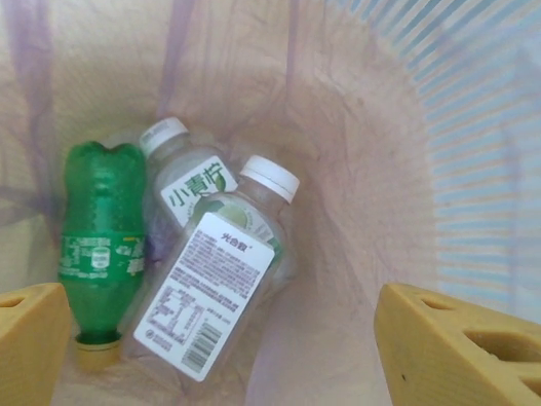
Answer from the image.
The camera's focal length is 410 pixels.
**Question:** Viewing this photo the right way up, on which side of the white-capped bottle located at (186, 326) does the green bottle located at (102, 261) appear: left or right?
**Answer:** Left

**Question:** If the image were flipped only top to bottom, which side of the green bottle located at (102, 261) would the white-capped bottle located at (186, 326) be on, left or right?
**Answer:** Right

